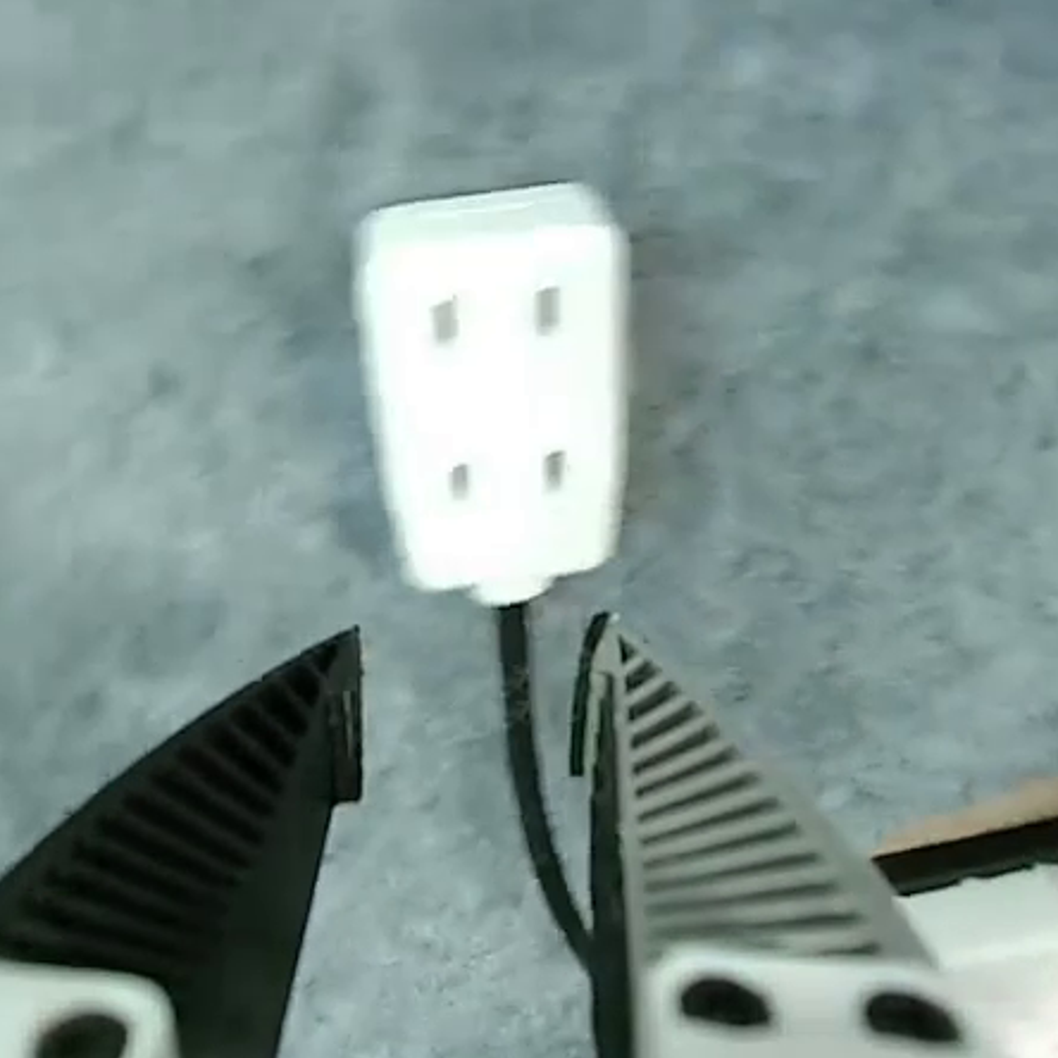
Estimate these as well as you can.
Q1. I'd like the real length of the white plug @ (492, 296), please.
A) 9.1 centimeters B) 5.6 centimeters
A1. B

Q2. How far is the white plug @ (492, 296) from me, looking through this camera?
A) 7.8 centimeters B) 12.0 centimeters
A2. B

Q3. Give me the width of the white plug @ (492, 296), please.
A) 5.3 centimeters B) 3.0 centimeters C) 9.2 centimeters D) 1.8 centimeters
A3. B

